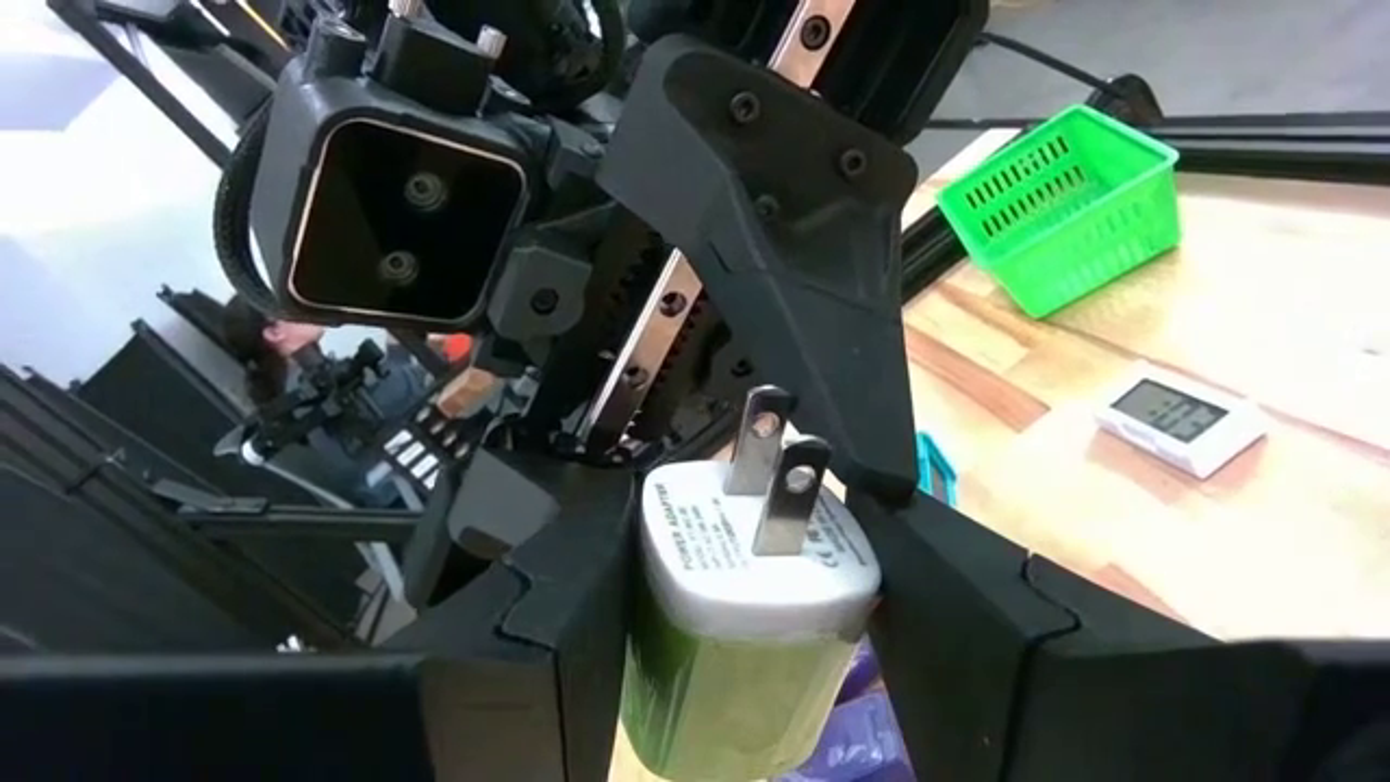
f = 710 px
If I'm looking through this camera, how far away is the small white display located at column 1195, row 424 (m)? 0.294m
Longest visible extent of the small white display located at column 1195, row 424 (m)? 0.057m
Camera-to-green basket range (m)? 0.396m
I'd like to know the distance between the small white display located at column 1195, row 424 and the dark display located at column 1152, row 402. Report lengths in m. 0.024m
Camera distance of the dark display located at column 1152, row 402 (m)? 0.317m
